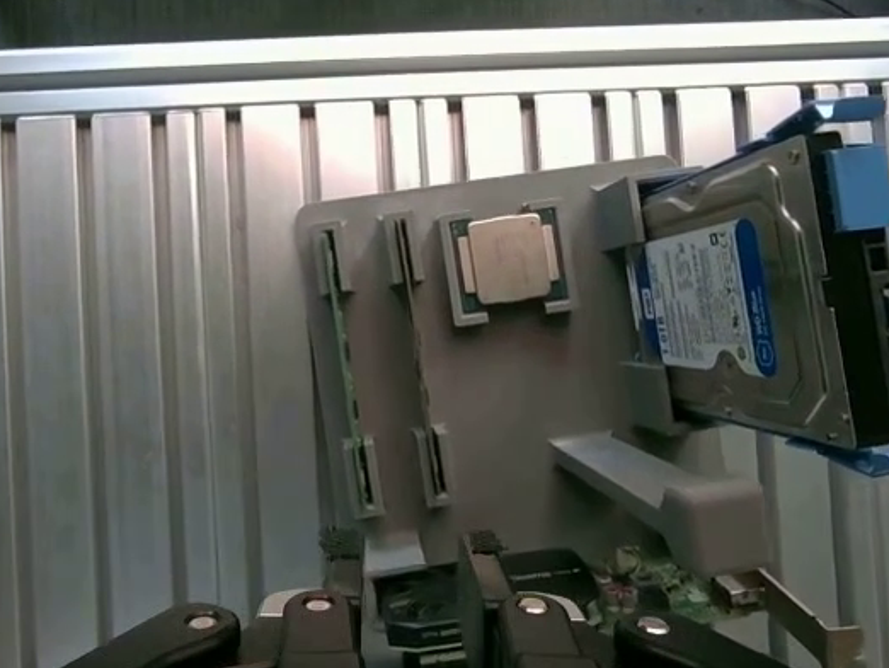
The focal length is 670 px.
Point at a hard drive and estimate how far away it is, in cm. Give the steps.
Location: (763, 278)
Edge pixels: (752, 147), (782, 433)
Size in pixels = √((782 − 752)² + (433 − 147)²) = 288 px
Real size ≈ 10.4 cm
Distance = focal length × real size / size in pixels = 670 × 10.4 / 288 = 24.2 cm
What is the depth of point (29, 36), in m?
1.19
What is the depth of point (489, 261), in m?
0.34
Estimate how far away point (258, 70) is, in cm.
36.0
